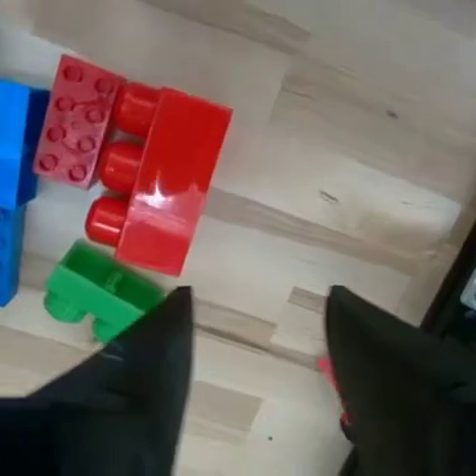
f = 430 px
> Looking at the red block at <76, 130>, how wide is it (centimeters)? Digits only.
3.3
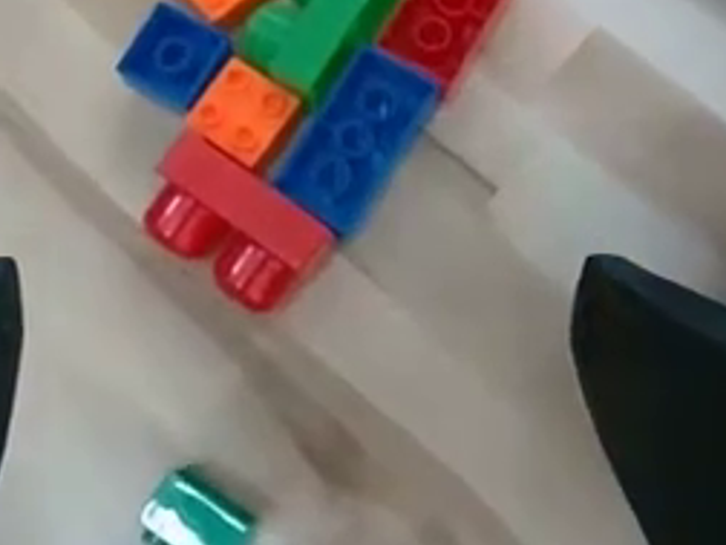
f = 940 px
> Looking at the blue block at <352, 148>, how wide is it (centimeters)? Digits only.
3.4
